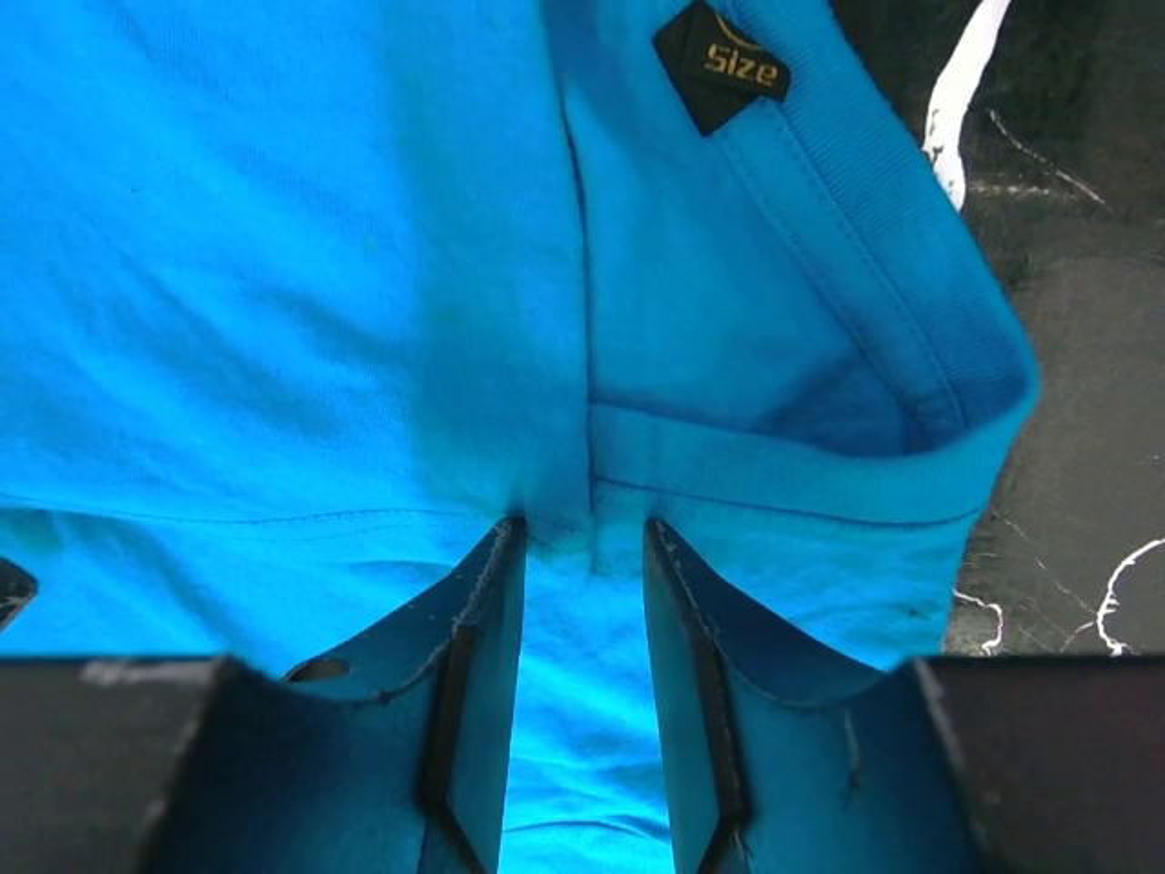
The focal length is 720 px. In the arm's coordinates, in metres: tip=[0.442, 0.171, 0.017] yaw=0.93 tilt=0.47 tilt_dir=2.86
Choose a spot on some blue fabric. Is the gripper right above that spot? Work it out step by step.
Blue fabric: pixel (370, 281)
Where the gripper would land: (581, 537)
Offset right in the picture ≈ -0.037 m
Offset up in the picture ≈ 0.053 m
Picture right, in the arm's axes = (cos(yaw), sin(yaw)) = (cos(0.93), sin(0.93)) = (0.598, 0.802)
Picture up, in the arm's axes = (-sin(yaw), cos(yaw)) = (-0.802, 0.598)
Move = offset right * picture right + offset up * picture up = -0.037 * (0.598, 0.802) + 0.053 * (-0.802, 0.598) = (-0.065, 0.002) m
New position = tip + move = (0.442, 0.171) + (-0.065, 0.002) = (0.377, 0.173) m
Length of the move = sqrt((-0.065)^2 + 0.002^2) = 0.065 m
Lined up (within 0.02 m)? 0.065 >= 0.02, so no
